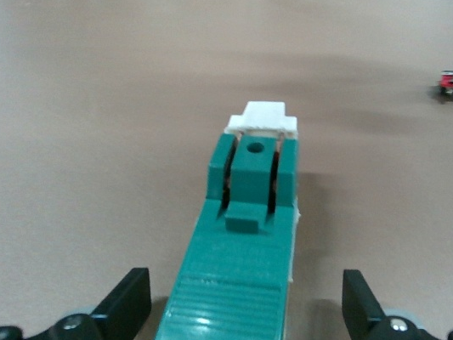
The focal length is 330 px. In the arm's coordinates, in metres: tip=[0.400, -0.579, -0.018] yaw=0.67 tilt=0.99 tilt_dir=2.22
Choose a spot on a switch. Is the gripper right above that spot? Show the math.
Switch: at (247, 245)
Going straight down, the gripper lands at: (246, 288)
Gap right in the picture: about 0.002 m
Gap up in the picture: about -0.004 m
Picture right, in the arm's axes = (cos(yaw), sin(yaw)) = (cos(0.67), sin(0.67)) = (0.784, 0.621)
Picture up, in the arm's axes = (-sin(yaw), cos(yaw)) = (-0.621, 0.784)
Move = gap right * picture right + gap up * picture up = 0.002 * (0.784, 0.621) + (-0.004) * (-0.621, 0.784) = (0.004, -0.002) m
Target = tip + move = (0.400, -0.579) + (0.004, -0.002) = (0.404, -0.581) m
Length of the move = sqrt(0.004^2 + (-0.002)^2) = 0.004 m
Lined up (within 0.02 m)? 0.004 < 0.02, so yes
